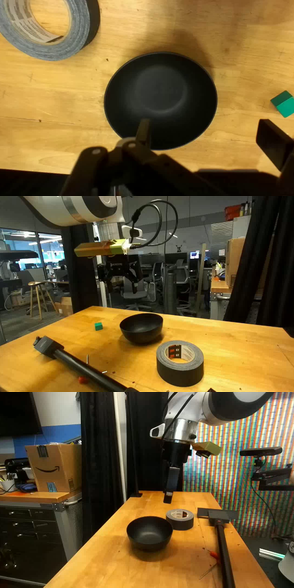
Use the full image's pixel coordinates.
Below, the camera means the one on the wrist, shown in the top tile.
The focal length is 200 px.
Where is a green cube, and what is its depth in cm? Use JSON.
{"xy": [287, 106], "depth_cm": 36.1}
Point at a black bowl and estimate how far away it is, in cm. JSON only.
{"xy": [161, 89], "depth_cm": 35.9}
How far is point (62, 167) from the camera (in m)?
0.46
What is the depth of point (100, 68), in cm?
34.4
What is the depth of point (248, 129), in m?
0.41
